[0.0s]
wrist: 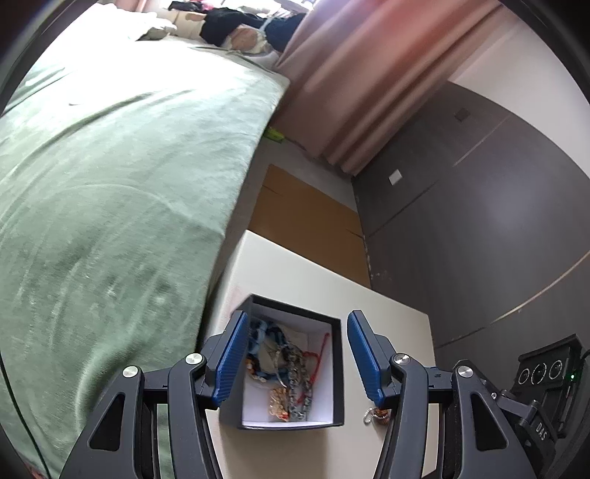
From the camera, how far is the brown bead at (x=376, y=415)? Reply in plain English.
Depth: 0.243 meters.
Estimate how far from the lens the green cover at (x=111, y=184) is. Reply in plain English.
The green cover at (x=111, y=184) sits about 0.206 meters away.
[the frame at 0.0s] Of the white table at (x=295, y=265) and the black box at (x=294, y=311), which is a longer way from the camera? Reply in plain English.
The white table is more distant.
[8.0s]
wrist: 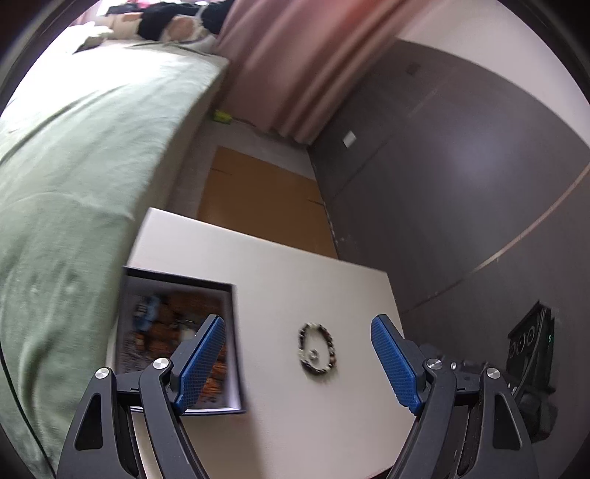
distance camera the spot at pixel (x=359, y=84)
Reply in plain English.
Roughly 1.151 meters.
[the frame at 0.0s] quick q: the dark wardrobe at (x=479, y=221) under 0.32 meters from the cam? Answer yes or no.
no
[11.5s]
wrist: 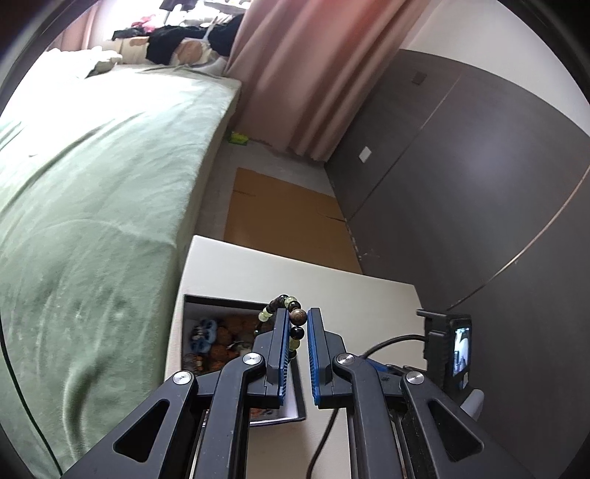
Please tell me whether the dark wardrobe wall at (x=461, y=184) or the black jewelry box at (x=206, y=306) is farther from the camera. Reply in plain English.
The more distant is the dark wardrobe wall.
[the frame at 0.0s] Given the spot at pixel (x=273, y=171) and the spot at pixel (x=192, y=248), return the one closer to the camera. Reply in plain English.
Going with the spot at pixel (x=192, y=248).
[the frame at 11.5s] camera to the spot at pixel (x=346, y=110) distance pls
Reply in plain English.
1.252 meters or so.
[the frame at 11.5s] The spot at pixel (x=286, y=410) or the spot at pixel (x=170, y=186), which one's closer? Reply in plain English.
Going with the spot at pixel (x=286, y=410).
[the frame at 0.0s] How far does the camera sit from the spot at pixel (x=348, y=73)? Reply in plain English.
1.002 meters from the camera.
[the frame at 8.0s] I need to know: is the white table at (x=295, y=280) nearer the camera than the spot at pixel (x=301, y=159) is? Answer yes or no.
yes
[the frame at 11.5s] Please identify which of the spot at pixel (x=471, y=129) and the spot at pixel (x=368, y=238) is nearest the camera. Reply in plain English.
The spot at pixel (x=471, y=129), by the look of it.
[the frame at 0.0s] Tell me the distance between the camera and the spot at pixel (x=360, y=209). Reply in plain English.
Looks like 1.438 meters.
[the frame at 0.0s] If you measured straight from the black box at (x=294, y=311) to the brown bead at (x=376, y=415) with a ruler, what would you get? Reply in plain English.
Estimated: 0.204 meters.
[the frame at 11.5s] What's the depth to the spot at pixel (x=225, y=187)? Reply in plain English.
The spot at pixel (x=225, y=187) sits about 1.044 meters away.
